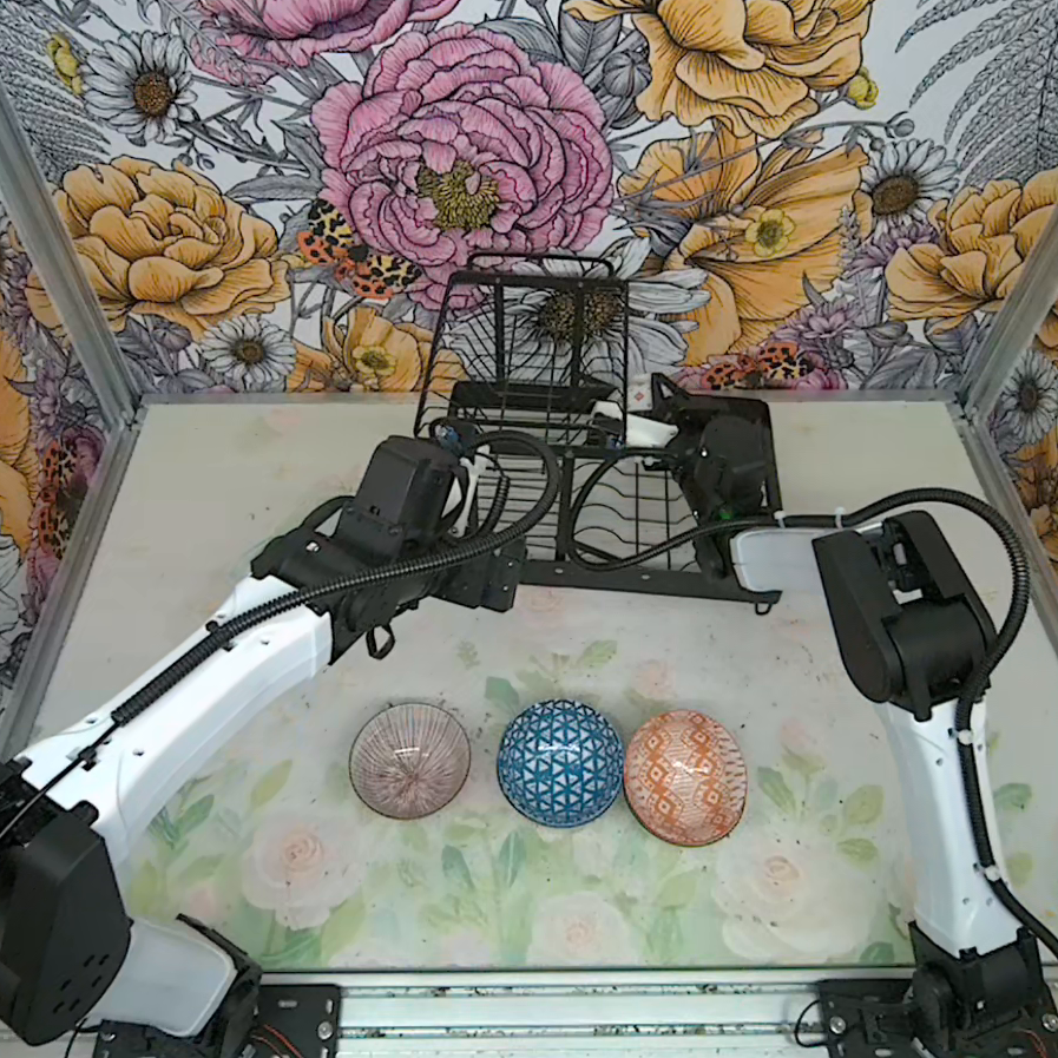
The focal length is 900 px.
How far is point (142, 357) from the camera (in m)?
1.23
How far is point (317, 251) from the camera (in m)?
1.10
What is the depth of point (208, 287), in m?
1.15
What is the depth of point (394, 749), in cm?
89.4
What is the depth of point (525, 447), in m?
0.68
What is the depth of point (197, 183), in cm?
102.8
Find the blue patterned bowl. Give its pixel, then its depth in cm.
(560, 760), 87.4 cm
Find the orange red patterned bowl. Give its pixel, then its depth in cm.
(684, 779), 86.5 cm
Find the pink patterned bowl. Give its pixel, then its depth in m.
(411, 759), 0.896 m
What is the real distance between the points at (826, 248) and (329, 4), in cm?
63.3
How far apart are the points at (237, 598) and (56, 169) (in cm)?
71.7
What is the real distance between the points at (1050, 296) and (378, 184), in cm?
83.4
